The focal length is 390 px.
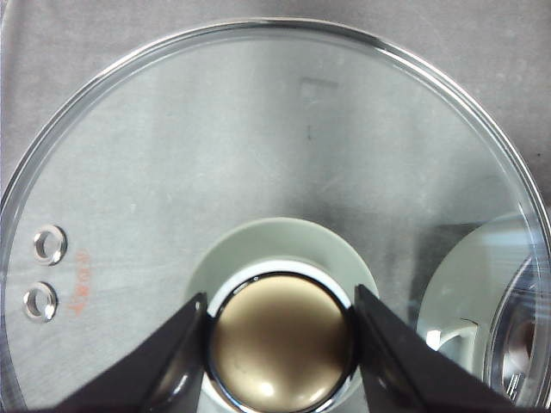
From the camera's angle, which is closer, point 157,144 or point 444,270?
point 444,270

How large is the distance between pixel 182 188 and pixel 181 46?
0.25 metres

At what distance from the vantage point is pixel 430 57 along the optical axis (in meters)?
0.42

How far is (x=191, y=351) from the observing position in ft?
0.33

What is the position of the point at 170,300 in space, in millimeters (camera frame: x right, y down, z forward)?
(-114, 93, 383)

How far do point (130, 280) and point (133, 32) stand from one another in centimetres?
25.9

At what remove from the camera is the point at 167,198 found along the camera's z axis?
0.40 metres

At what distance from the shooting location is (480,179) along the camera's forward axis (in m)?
0.40

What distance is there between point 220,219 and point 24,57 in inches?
10.64

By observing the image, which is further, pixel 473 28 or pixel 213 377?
pixel 473 28

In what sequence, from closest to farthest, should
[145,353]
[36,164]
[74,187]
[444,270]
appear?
1. [145,353]
2. [36,164]
3. [444,270]
4. [74,187]

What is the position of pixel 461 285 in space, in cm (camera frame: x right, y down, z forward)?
(14.6, 6.7, 33.0)

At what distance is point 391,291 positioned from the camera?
38.6cm

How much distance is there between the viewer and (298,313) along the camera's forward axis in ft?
0.36

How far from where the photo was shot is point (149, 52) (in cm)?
15.9

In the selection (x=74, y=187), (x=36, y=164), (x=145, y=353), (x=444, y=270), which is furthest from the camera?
(x=74, y=187)

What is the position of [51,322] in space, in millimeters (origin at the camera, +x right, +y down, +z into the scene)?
(-226, 112, 377)

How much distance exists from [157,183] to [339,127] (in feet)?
0.64

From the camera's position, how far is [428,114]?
1.348 feet

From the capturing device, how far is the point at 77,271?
1.262 ft

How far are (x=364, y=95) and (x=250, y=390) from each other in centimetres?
36.0

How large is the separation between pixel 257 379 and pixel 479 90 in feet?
1.33

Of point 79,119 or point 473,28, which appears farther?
point 473,28
